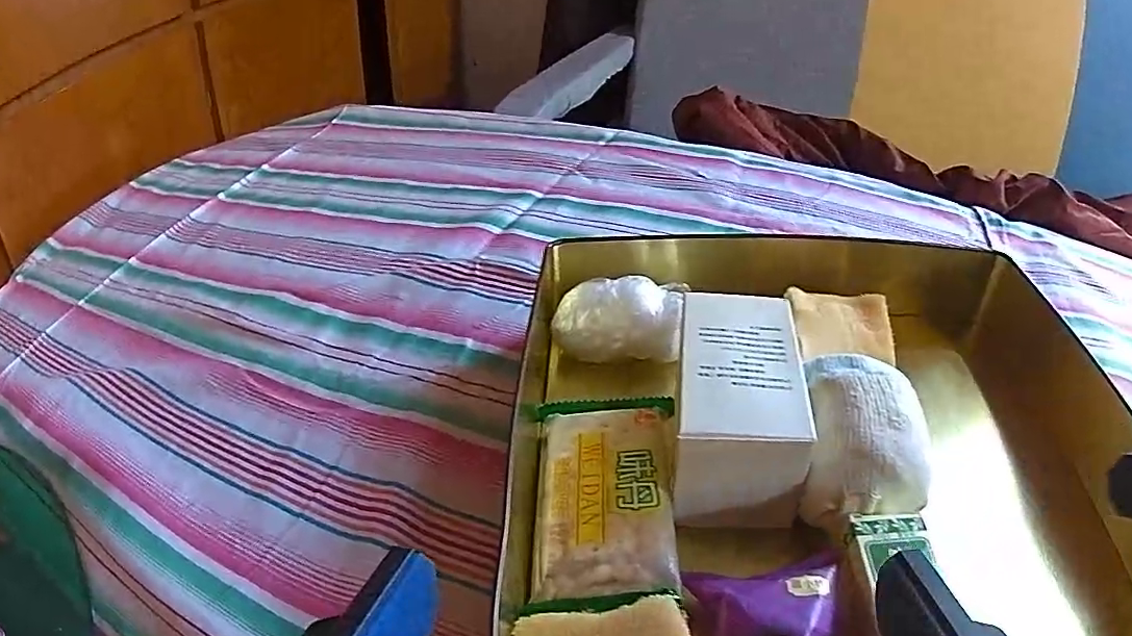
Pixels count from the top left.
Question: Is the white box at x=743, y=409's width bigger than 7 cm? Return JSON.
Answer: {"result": false}

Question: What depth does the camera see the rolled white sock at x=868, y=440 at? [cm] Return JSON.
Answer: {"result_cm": 23.6}

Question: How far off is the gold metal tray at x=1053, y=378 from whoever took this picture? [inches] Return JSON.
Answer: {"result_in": 12.0}

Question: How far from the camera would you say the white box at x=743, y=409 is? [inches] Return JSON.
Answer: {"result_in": 9.3}

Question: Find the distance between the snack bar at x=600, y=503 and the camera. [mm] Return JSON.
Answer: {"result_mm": 240}

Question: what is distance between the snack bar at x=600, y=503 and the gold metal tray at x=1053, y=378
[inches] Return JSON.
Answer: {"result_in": 10.0}

